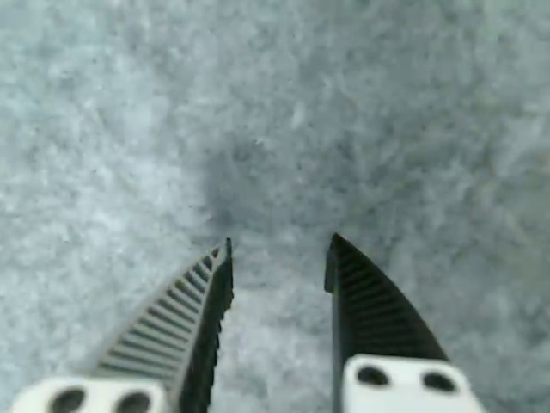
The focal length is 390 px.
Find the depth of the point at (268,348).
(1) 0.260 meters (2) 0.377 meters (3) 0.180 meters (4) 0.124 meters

(4) 0.124 meters

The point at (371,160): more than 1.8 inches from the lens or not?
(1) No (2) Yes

(2) Yes

